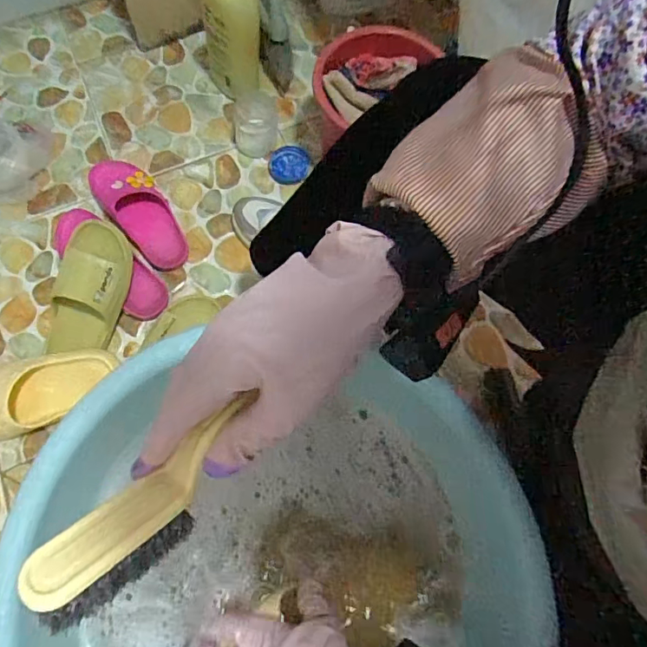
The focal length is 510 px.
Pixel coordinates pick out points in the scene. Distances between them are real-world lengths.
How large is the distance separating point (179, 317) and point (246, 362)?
20.03 inches

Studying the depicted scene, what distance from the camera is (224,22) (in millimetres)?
738

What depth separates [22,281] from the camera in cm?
75.7

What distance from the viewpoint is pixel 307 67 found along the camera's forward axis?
888mm

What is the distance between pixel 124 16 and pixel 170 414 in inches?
37.01

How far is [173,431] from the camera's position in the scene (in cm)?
27.9

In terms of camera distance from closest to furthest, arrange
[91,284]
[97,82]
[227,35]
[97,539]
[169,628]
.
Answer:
[97,539], [169,628], [91,284], [227,35], [97,82]

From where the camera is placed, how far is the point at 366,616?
1.677ft

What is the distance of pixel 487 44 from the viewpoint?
0.662 m

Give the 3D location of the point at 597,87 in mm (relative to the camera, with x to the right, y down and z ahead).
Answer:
(150, -133, 288)

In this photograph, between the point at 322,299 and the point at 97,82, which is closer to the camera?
the point at 322,299

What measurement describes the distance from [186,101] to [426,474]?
744 millimetres

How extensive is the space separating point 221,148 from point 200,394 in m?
0.694

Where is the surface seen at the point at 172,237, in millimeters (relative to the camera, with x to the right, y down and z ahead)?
(-250, -144, 792)

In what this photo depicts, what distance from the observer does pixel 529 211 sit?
0.307 meters

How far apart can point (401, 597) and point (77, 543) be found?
0.355 m

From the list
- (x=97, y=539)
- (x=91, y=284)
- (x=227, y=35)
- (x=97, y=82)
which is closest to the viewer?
(x=97, y=539)

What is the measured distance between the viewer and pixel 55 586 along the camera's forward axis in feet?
0.804

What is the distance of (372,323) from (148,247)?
596 mm

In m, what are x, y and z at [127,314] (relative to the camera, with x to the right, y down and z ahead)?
(-0.308, -0.017, 0.760)

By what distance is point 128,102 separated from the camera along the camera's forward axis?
2.819ft

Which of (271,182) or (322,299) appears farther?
(271,182)

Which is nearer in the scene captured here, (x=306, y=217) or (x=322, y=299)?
(x=322, y=299)
